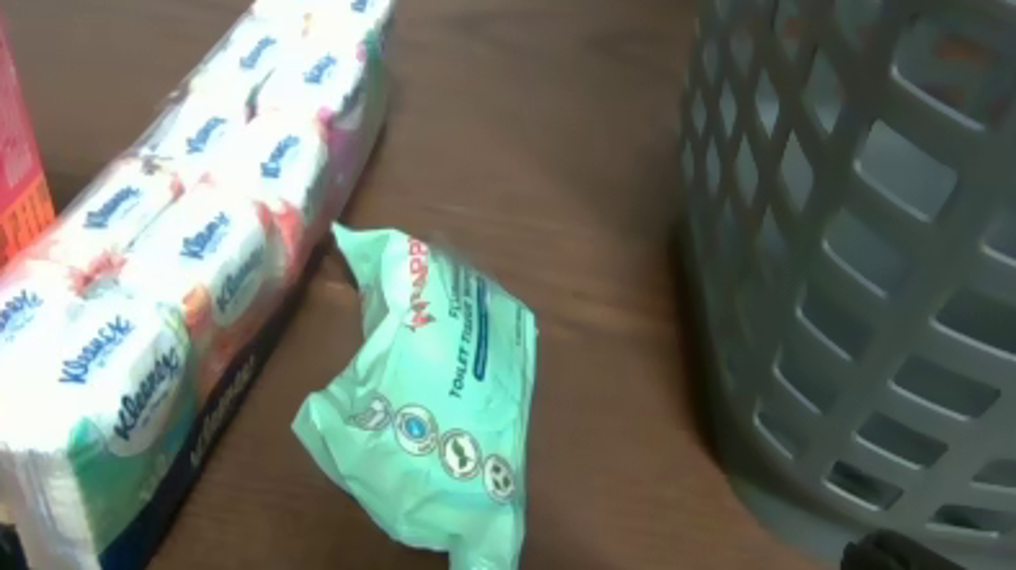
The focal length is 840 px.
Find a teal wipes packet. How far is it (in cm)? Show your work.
Location: (408, 429)
Edges: (301, 408), (524, 429)
Size in the image = √((524 − 301)² + (429 − 408)²) = 224 px
Actual size ≈ 6.5 cm
Depth = focal length × actual size / size in the image = 840 × 6.5 / 224 = 24.4 cm
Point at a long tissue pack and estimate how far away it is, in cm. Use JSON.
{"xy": [70, 390], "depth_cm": 20.0}
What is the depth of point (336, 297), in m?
0.330
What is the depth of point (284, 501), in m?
0.262
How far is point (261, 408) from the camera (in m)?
0.287
